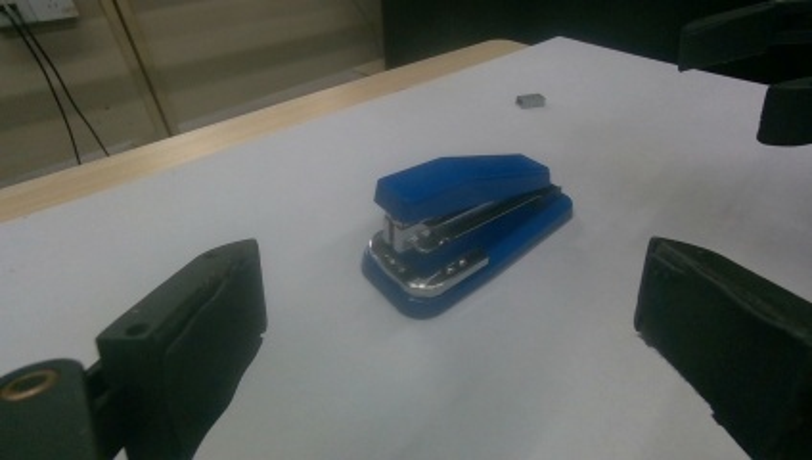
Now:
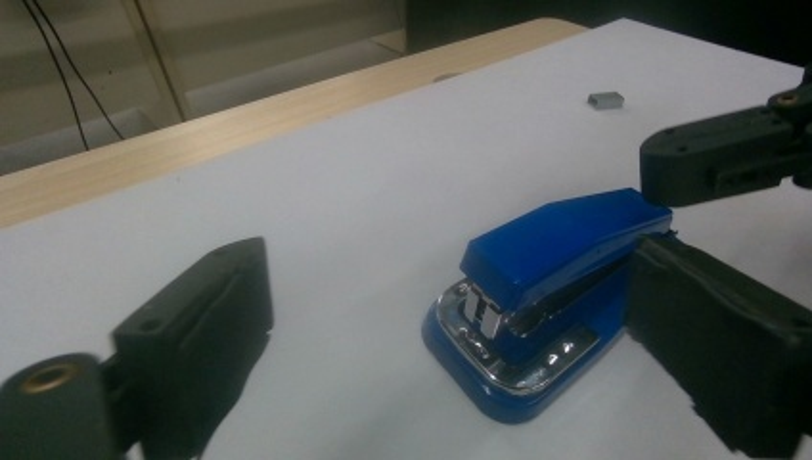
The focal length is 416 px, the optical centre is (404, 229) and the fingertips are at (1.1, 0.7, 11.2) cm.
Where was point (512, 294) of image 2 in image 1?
[404, 208]
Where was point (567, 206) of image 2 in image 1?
[456, 159]
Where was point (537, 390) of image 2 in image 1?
[437, 290]
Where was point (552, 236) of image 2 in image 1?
[439, 175]
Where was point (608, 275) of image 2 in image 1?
[498, 214]
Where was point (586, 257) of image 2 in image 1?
[466, 191]
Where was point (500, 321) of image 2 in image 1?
[404, 237]
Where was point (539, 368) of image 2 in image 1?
[437, 275]
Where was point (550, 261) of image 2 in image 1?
[433, 189]
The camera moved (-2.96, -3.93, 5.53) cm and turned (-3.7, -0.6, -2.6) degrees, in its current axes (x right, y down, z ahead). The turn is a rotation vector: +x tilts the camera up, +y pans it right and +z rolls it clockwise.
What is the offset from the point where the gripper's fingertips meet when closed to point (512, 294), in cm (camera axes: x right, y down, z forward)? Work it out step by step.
Match in image 1: (404, 208)
Lens distortion: small
Corrected for the turn = (404, 208) rotated by (3.7, 0.6, 2.6) degrees = (410, 181)
Shift in y = 181 − 294 = -113 px
Pixels from centre = 181 − 229 = -48 px
Depth = (focal length × move down − pixels from centre × move ahead) / shift = (416 × (-3.93) − (-48) × 5.53) / (-113) = (-1634.88 − (-265.44)) / (-113) = -1369.44 / (-113) = 12.1 cm
Right of the camera = (x − centre x) × depth / focal length = (512 − 404) × 12.1 / 416 = 3.1 cm
Down from the camera = (y − centre y) × depth / focal length = (294 − 229) × 12.1 / 416 = 1.9 cm
From the fingertips = (right, down, depth) − fingertips = (3.1, 1.9, 12.1) − (1.1, 0.7, 11.2) = (2.0, 1.2, 0.9) cm
If I closed now, would that point be between the fingertips? maybe
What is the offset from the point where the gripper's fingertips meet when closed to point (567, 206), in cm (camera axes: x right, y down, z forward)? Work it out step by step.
Match in image 1: (456, 159)
Lens distortion: small
Corrected for the turn = (456, 159) rotated by (3.7, 0.6, 2.6) degrees = (465, 134)
Shift in x = 465 − 567 = -102 px
Pixels from centre = 465 − 404 = 61 px
Depth = (focal length × move right − pixels from centre × move ahead) / shift = (416 × (-2.96) − 61 × 5.53) / (-102) = (-1231.36 − 337.33) / (-102) = -1568.69 / (-102) = 15.4 cm
Right of the camera = (x − centre x) × depth / focal length = (567 − 404) × 15.4 / 416 = 6.0 cm
Down from the camera = (y − centre y) × depth / focal length = (206 − 229) × 15.4 / 416 = -0.9 cm
From the fingertips = (right, down, depth) − fingertips = (6.0, -0.9, 15.4) − (1.1, 0.7, 11.2) = (4.9, -1.6, 4.2) cm
If I closed now, would that point be between the fingertips? no
